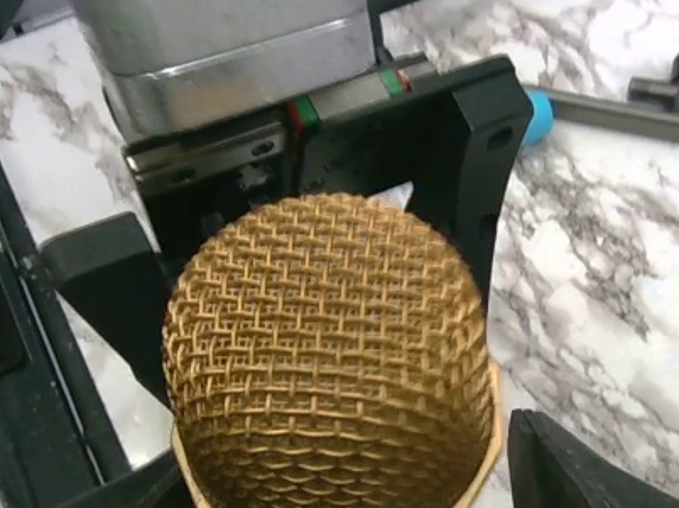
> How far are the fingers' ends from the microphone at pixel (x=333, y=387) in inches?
2.2 inches.
